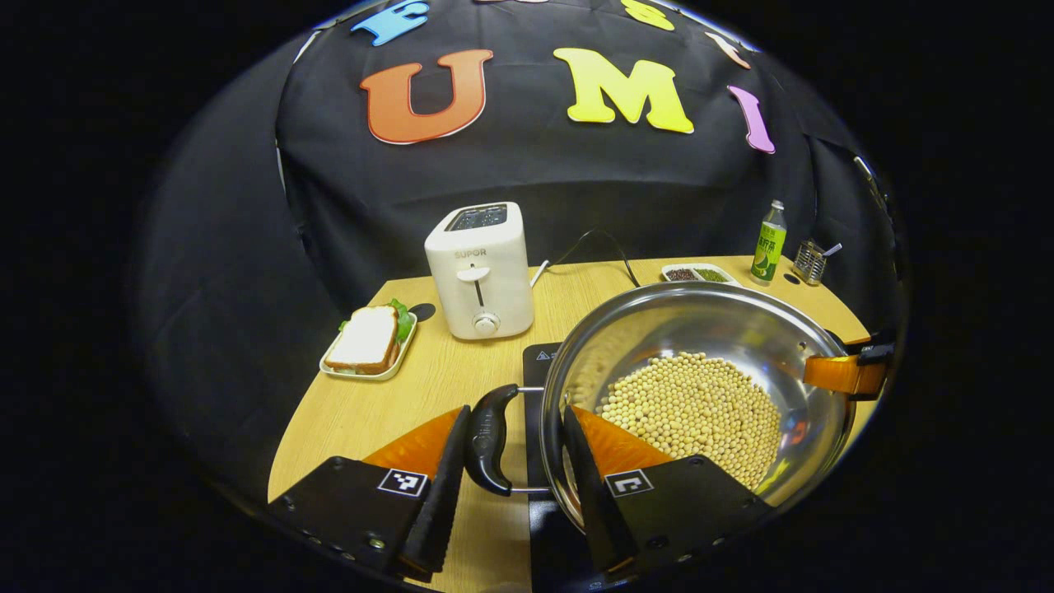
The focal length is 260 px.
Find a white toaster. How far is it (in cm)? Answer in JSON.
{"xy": [473, 244], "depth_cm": 28.0}
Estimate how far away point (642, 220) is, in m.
0.568
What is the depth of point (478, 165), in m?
0.484
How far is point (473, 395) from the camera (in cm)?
28.1
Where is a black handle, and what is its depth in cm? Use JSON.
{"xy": [484, 439], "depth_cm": 11.4}
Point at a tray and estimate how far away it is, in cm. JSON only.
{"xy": [327, 369], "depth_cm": 27.8}
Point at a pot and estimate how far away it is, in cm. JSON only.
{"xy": [671, 318], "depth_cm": 20.9}
